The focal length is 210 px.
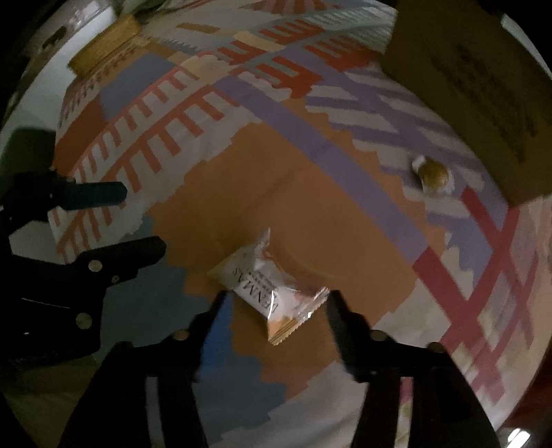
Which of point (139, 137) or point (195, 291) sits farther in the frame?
point (139, 137)

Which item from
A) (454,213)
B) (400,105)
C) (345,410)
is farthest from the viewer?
(400,105)

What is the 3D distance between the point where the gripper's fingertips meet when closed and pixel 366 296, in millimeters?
58

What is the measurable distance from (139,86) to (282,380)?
0.392 metres

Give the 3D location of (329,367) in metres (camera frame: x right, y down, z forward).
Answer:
(0.035, 0.090, 0.124)

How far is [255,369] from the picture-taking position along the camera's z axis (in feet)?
0.420

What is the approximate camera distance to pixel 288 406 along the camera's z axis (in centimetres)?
12.0

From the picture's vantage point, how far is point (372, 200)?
144 mm

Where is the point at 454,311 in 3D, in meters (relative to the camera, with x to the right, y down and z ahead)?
(0.142, 0.060, 0.121)

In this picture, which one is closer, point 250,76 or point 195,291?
point 195,291

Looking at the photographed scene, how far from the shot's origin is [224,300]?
0.098 meters

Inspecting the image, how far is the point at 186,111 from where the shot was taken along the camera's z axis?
17.6cm

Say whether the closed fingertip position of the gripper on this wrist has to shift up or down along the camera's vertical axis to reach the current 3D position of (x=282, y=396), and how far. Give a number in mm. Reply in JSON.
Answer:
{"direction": "down", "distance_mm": 78}

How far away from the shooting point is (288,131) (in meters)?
0.160

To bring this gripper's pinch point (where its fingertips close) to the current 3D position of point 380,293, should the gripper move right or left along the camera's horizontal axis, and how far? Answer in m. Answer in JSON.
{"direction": "right", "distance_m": 0.069}

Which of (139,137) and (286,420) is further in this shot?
(139,137)

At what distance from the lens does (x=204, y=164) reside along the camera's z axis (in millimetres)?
160

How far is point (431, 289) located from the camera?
0.127m

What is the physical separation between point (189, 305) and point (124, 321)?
7.7 centimetres

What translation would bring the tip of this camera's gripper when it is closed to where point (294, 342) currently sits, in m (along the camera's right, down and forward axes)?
(0.009, 0.034, 0.001)

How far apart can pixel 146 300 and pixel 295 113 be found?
0.661ft

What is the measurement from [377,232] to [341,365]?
0.097 meters

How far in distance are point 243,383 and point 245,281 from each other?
0.278 ft

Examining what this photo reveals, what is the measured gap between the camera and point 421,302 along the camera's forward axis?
12.7 cm

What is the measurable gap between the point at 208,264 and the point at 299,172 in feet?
0.306

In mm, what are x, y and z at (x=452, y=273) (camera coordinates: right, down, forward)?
(139, 29, 127)

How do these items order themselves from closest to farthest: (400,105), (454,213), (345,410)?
(345,410) < (454,213) < (400,105)
